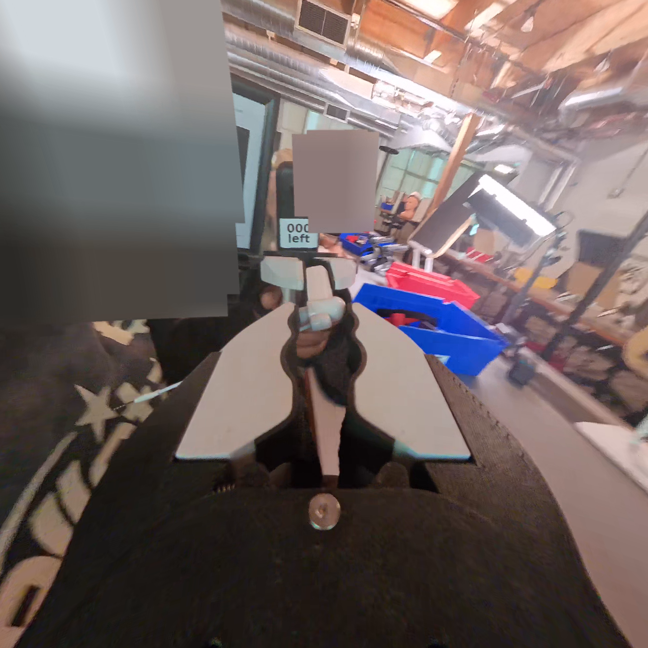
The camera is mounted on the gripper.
The distance from the camera to pixel x=577, y=78 is 375.9 cm.
Looking through the camera, pixel x=454, y=521 is about 4.9 cm away.
Of pixel x=451, y=284 and pixel x=496, y=422, the more distant from the viewpoint is pixel x=451, y=284.
Looking through the camera, pixel x=424, y=291 is about 98.9 cm away.
The photo places pixel x=609, y=394 at a depth of 228.1 cm.
From pixel x=558, y=435 to pixel x=577, y=78 it is 573.8 cm.
Pixel x=558, y=435 has a depth from the camera of 52.0 cm.
The estimated distance from pixel x=451, y=284 to pixel x=609, y=394 is 231.4 cm.
